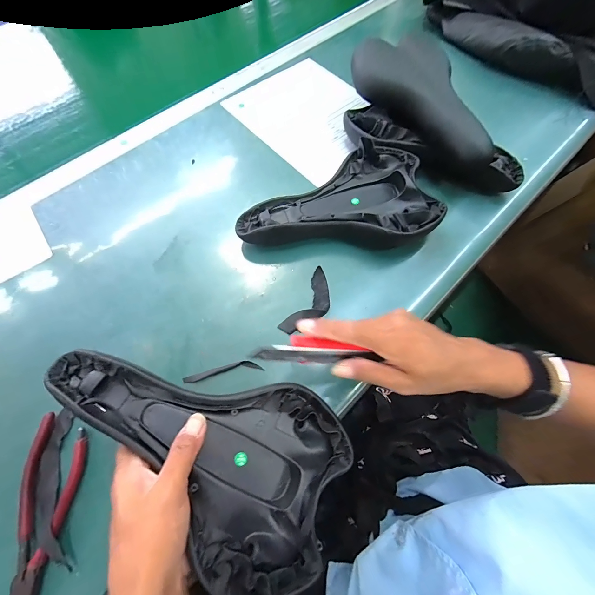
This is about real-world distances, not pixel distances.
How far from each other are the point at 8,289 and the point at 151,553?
14.32 inches

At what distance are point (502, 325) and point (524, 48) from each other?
0.821 meters

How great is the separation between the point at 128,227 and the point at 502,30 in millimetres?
722

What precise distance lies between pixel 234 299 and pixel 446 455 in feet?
1.180

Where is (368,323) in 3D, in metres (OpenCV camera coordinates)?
(0.057, 0.021, 0.236)

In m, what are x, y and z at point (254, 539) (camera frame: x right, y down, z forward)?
(-0.032, 0.182, 0.219)

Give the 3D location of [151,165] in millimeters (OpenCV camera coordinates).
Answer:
(-227, -206, 453)

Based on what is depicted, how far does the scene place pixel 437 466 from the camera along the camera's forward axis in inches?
15.94

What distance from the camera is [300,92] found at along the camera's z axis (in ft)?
1.724

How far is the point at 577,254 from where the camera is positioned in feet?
2.220

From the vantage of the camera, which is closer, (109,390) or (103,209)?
(109,390)

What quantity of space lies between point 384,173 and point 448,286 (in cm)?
17.3

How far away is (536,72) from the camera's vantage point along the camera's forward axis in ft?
1.749

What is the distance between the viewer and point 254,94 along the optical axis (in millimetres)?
520

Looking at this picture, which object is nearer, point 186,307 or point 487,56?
point 186,307

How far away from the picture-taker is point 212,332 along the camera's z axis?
13.73 inches

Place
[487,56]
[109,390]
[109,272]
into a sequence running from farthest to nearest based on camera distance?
[487,56]
[109,272]
[109,390]

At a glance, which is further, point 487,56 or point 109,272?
point 487,56

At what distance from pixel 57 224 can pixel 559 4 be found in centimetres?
92.3

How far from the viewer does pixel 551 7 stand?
0.533 meters

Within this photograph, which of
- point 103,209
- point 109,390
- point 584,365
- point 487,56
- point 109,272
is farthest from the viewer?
point 487,56

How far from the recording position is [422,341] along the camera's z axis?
0.763ft

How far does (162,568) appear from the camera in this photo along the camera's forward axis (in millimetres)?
184
